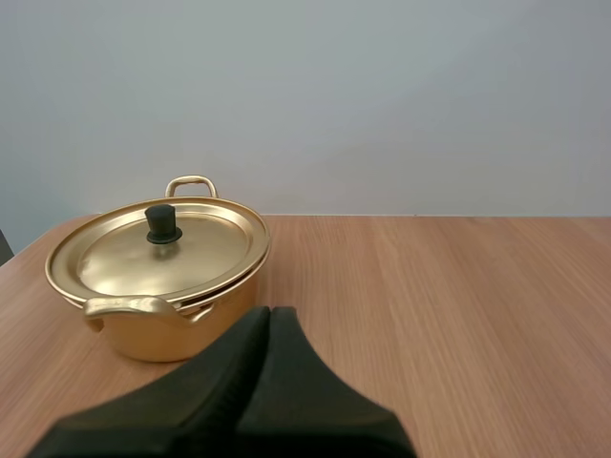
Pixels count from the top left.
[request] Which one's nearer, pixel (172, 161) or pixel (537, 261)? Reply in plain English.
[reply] Pretty sure it's pixel (537, 261).
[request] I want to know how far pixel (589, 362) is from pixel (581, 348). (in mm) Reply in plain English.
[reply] approx 14 millimeters
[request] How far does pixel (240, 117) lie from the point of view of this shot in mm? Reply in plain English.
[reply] About 446 millimeters.
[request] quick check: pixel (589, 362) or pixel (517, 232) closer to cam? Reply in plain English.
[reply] Pixel (589, 362), by the look of it.
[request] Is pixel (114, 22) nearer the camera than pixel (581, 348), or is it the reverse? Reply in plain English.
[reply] That would be pixel (581, 348).
